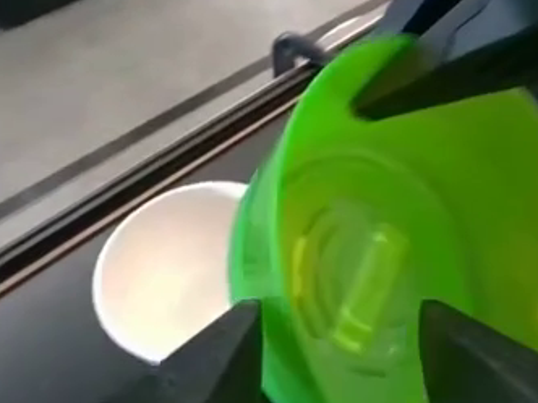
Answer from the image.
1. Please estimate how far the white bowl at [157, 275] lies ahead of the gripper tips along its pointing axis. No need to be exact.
27 cm
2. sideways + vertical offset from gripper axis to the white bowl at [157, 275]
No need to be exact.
11 cm to the left, 11 cm down
